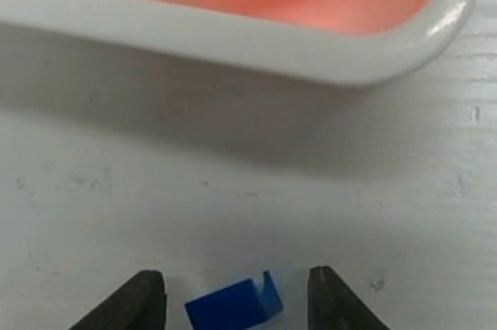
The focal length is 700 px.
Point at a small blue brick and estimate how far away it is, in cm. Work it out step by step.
Location: (234, 307)
Edge pixels: (191, 326), (278, 292)
Apparent size = sqrt((278 - 191)^2 + (326 - 292)^2) = 93 px
Actual size: about 2.1 cm
Depth = focal length * actual size / apparent size = 700 * 2.1 / 93 = 15.8 cm
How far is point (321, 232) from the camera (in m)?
0.155
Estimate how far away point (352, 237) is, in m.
0.153
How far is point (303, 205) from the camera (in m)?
0.156
